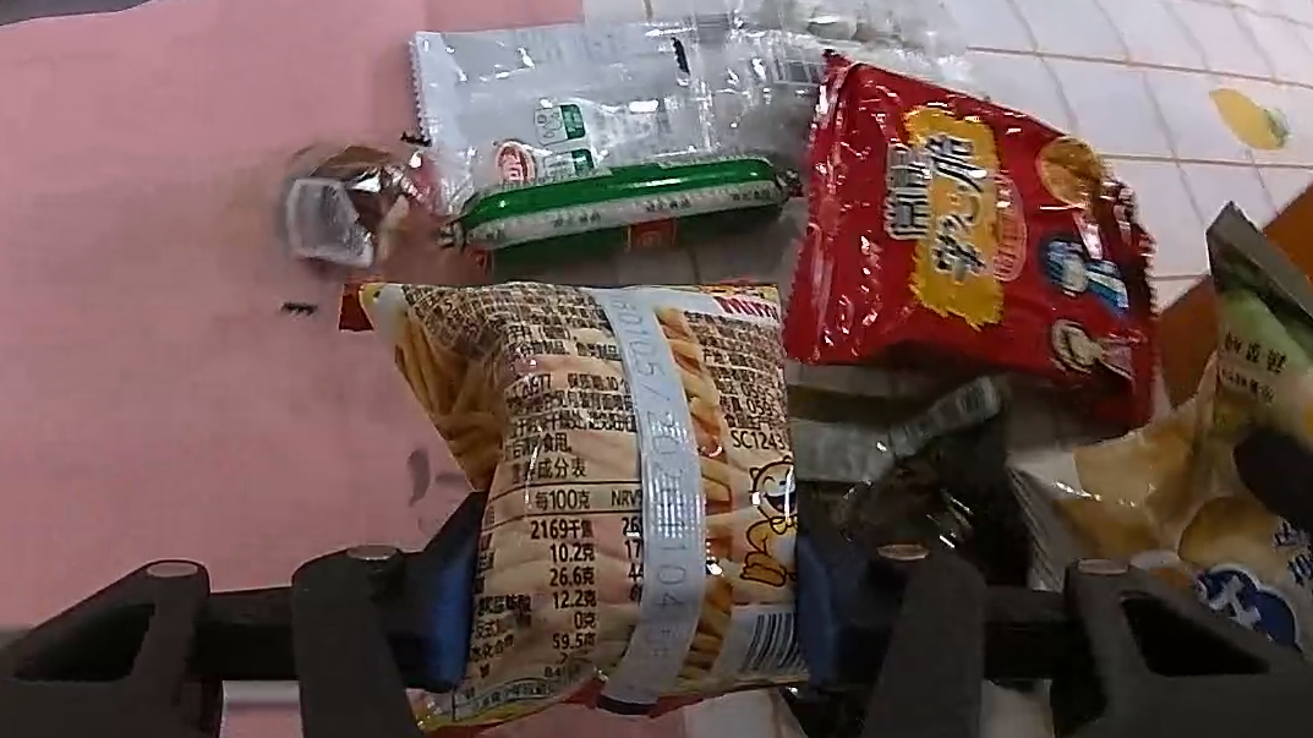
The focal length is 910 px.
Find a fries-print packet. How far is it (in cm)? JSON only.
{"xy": [624, 428], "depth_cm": 12.5}
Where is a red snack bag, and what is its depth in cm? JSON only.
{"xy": [970, 229], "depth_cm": 23.0}
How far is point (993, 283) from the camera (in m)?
0.23
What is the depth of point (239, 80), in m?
0.25
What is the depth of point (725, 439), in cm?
12.8
